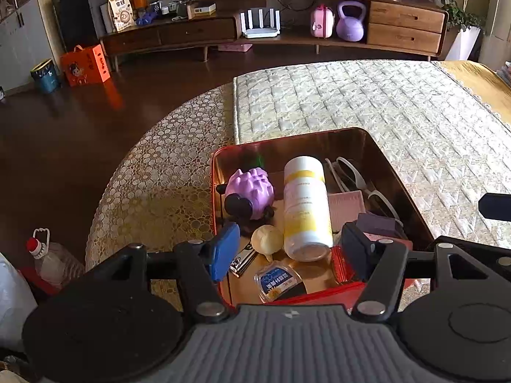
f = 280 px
Question: Can you tell me if the pink case located at (347, 204) is right or left of the pale round ball in this shot?
Answer: right

Question: relative to the purple spiky toy, is the pink case located at (347, 204) left or right in the picture?
Answer: right

Question: If the gripper picked up the pale round ball, would it bring it closer to the camera or farther from the camera to place it at the long wooden sideboard located at (294, 38)?
Answer: farther

Question: In the image, to move the pink case located at (347, 204) to the long wooden sideboard located at (294, 38), is the direction down or up?
Answer: up

Question: Say whether the long wooden sideboard located at (294, 38) appears up or down from the purple spiky toy in the image.
Answer: up

